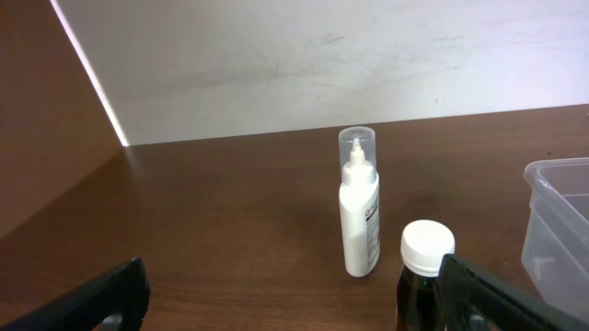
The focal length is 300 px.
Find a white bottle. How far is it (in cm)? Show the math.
Location: (359, 188)
Edges: (340, 207), (377, 207)
Apparent size = 377 - 340 = 37 px
Actual size ~ 3.3 cm
Depth = focal length * actual size / apparent size = 300 * 3.3 / 37 = 26.8 cm
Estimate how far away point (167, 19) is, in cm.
58.0
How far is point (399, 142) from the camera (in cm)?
53.3
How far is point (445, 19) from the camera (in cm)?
50.7
